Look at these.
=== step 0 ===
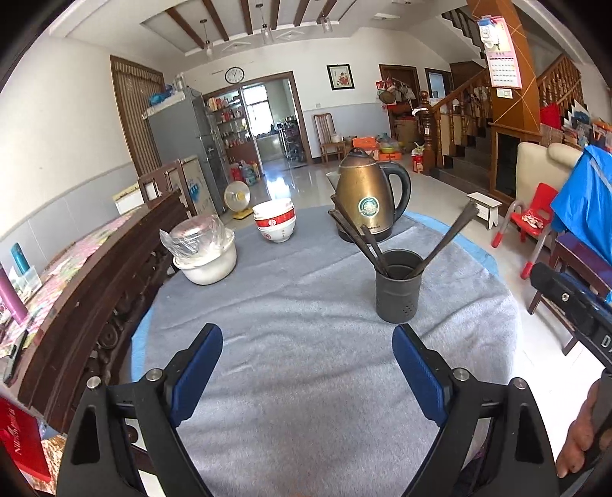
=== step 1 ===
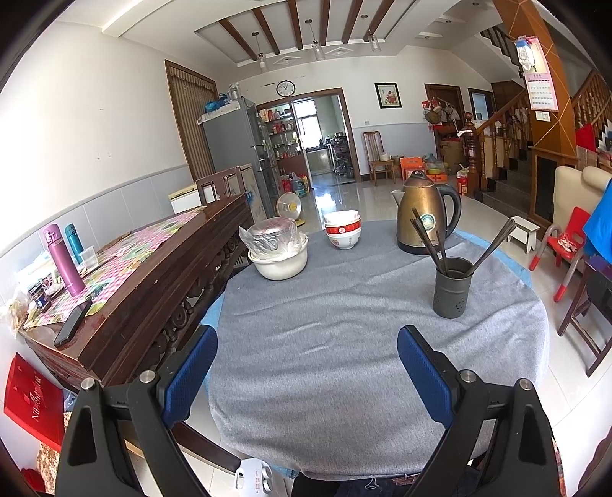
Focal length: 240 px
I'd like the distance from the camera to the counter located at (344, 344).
The depth is 0.422 meters.
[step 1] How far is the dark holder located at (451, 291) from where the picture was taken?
Its depth is about 0.368 meters.
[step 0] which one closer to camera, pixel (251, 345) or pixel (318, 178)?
The nearer one is pixel (251, 345).
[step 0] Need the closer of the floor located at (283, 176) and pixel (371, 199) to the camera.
Looks like pixel (371, 199).
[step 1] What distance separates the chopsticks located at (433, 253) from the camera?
The depth is 0.352 meters.
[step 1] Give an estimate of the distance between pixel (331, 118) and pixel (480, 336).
Somewhere around 4.950 meters.
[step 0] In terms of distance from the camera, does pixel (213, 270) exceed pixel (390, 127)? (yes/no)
No.
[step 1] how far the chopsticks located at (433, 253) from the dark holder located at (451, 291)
About 0.087 meters, straight-line.
